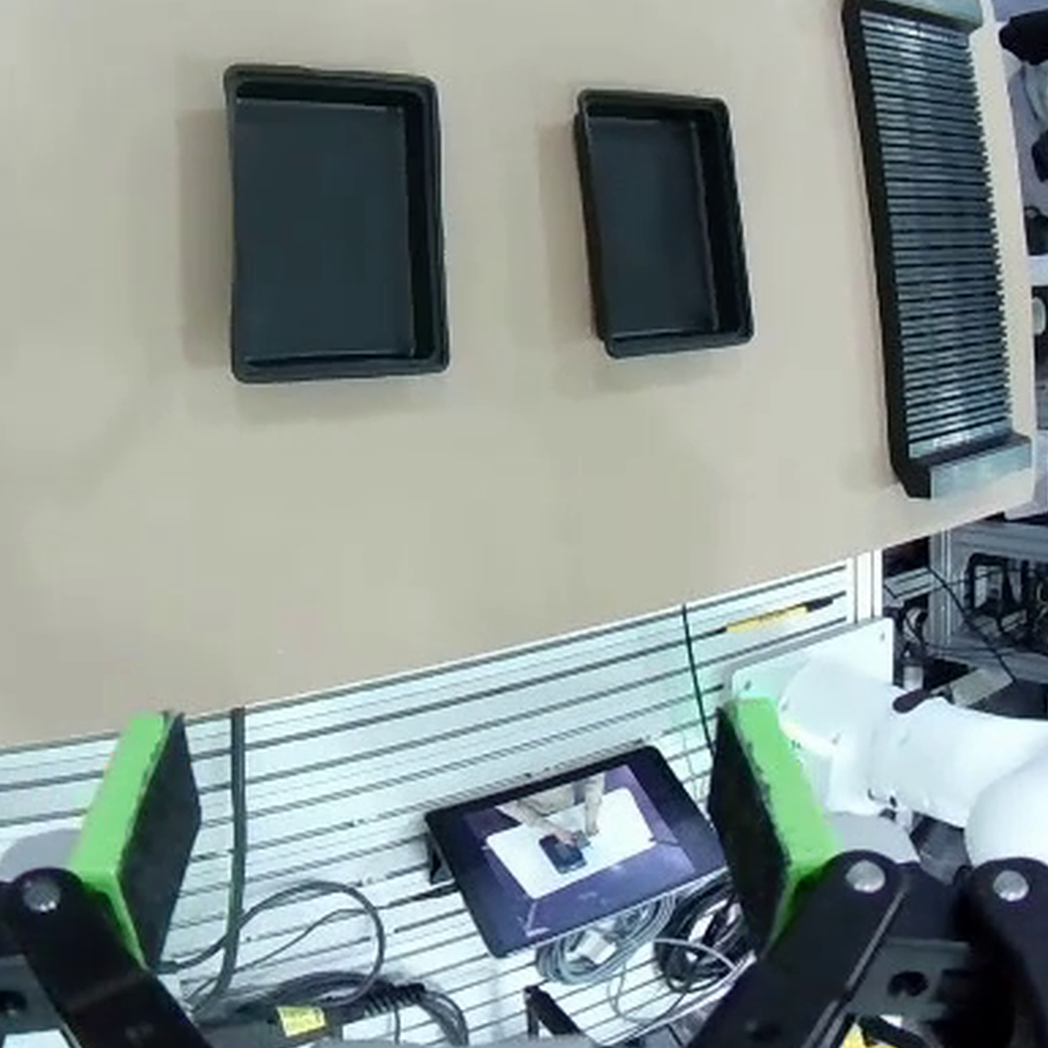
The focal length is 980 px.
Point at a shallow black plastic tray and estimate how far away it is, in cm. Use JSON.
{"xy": [338, 262], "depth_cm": 61.3}
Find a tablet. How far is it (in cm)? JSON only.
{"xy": [551, 856], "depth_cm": 78.6}
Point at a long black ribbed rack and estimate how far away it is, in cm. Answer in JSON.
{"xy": [926, 170], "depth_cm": 82.6}
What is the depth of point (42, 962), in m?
0.085
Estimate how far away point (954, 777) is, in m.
0.770
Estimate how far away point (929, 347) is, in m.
0.833
